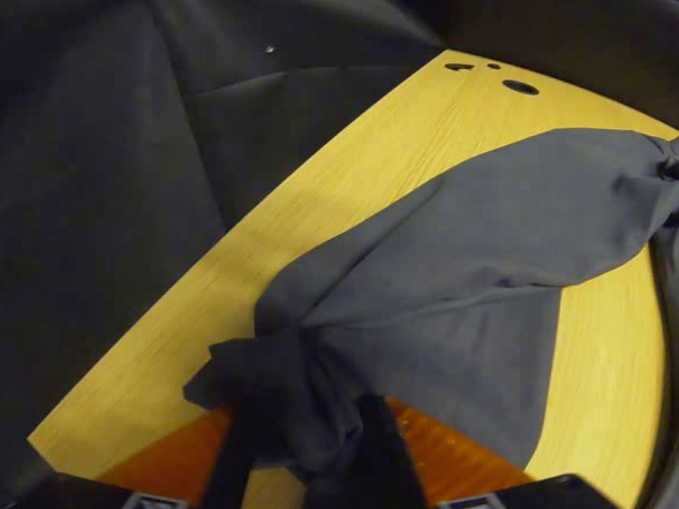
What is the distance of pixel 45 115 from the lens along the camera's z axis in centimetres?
34.5

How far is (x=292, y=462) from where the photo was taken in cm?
12.3

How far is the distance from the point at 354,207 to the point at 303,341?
0.122 meters

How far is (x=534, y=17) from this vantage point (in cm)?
40.2

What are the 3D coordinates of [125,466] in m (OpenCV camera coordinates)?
(-0.059, 0.068, 0.074)

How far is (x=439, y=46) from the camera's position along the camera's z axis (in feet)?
1.837

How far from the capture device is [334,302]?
17.7 centimetres

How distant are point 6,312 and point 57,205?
0.704ft

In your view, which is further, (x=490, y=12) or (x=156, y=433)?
(x=490, y=12)

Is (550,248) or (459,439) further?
(550,248)

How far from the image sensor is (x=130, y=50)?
15.60 inches

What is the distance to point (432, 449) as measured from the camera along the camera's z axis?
96 millimetres

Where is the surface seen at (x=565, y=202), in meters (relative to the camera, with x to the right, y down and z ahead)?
(0.174, -0.045, 0.244)

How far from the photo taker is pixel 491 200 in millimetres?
240

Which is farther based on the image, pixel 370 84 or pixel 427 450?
pixel 370 84

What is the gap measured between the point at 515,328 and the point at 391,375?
7.4 centimetres

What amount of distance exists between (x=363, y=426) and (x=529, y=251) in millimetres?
156

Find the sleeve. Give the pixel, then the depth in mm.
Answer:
(271, 385), 144 mm
